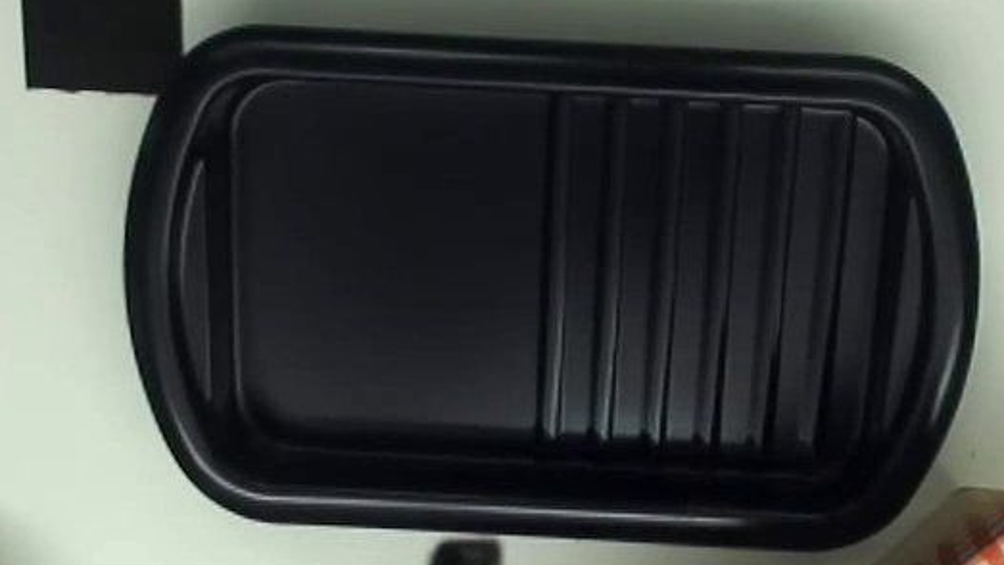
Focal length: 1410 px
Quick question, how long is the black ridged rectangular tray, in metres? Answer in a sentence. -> The actual length of the black ridged rectangular tray is close to 0.258 m.
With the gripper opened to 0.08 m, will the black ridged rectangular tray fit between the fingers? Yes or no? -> No.
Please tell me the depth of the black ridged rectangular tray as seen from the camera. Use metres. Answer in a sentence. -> In this image, the depth of the black ridged rectangular tray is roughly 0.446 m.
